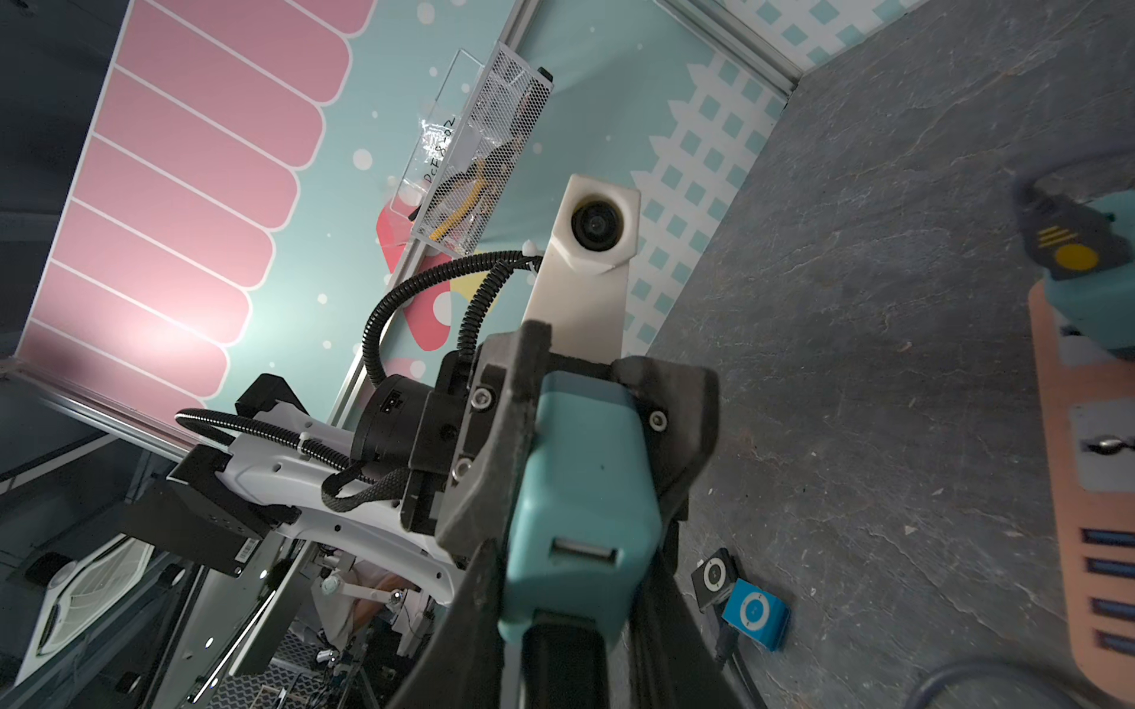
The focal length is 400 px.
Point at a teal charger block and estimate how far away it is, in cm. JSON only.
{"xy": [585, 533], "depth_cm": 7.0}
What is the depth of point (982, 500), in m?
0.20
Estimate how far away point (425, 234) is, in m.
0.53
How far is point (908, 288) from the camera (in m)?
0.28
